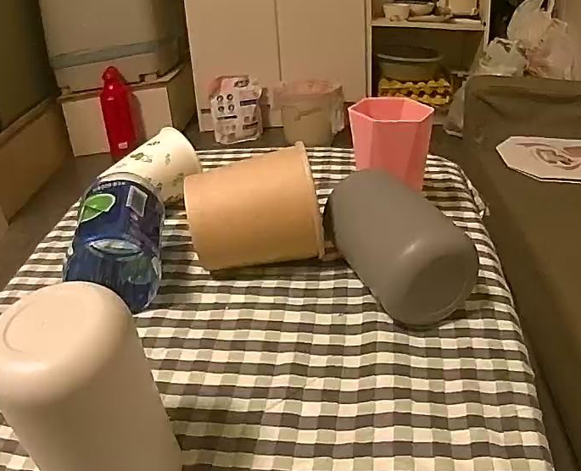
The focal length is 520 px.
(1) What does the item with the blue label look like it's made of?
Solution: Clear plastic
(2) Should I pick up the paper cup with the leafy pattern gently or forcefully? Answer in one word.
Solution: Gently
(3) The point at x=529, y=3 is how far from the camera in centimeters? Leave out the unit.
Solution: 185.6
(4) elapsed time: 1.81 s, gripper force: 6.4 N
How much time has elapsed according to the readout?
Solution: 1.81 s
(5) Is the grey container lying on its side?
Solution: Yes, the grey container is lying on its side.
